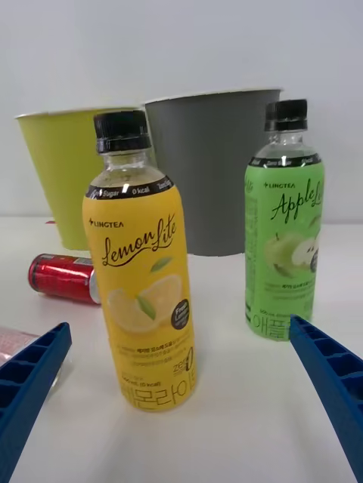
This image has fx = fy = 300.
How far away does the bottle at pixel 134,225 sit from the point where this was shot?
About 0.161 meters from the camera.

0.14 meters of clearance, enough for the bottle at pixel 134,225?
yes

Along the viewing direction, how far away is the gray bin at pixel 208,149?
It's roughly 0.388 meters from the lens.

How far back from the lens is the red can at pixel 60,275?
Roughly 0.357 meters from the viewpoint.

